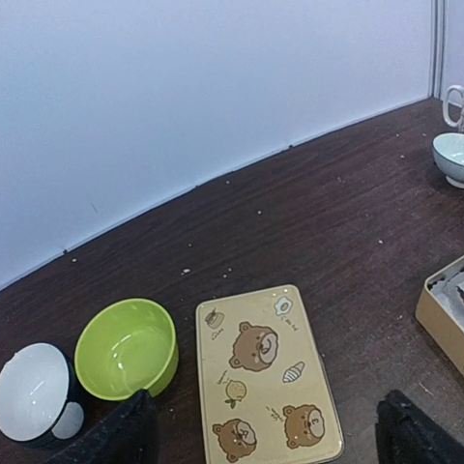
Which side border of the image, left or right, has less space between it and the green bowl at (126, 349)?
left
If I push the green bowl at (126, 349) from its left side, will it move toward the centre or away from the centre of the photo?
toward the centre
